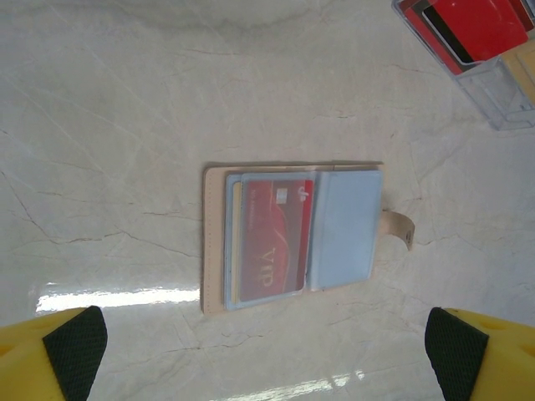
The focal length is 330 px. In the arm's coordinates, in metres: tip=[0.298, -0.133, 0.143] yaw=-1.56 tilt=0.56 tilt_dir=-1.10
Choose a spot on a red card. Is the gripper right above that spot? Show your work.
Red card: pixel (272, 242)
Spot straight below the gripper: (162, 221)
Error right in the picture: about 0.073 m
Error up in the picture: about -0.024 m
Picture right, in the arm's axes = (cos(yaw), sin(yaw)) = (cos(-1.56), sin(-1.56)) = (0.011, -1.000)
Picture up, in the arm's axes = (-sin(yaw), cos(yaw)) = (1.000, 0.011)
Move = error right * picture right + error up * picture up = 0.073 * (0.011, -1.000) + (-0.024) * (1.000, 0.011) = (-0.023, -0.073) m
Goal = tip + move = (0.298, -0.133) + (-0.023, -0.073) = (0.275, -0.206) m
Length of the move = sqrt((-0.023)^2 + (-0.073)^2) = 0.077 m
Lined up (within 0.02 m)? 0.077 >= 0.02, so no
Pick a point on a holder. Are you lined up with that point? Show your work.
Holder: pixel (347, 225)
Spot straight below the gripper: (162, 221)
Error right in the picture: about 0.142 m
Error up in the picture: about -0.022 m
Picture right, in the arm's axes = (cos(yaw), sin(yaw)) = (cos(-1.56), sin(-1.56)) = (0.011, -1.000)
Picture up, in the arm's axes = (-sin(yaw), cos(yaw)) = (1.000, 0.011)
Move = error right * picture right + error up * picture up = 0.142 * (0.011, -1.000) + (-0.022) * (1.000, 0.011) = (-0.020, -0.142) m
Goal = tip + move = (0.298, -0.133) + (-0.020, -0.142) = (0.278, -0.275) m
Length of the move = sqrt((-0.020)^2 + (-0.142)^2) = 0.143 m
Lined up (within 0.02 m)? 0.143 >= 0.02, so no
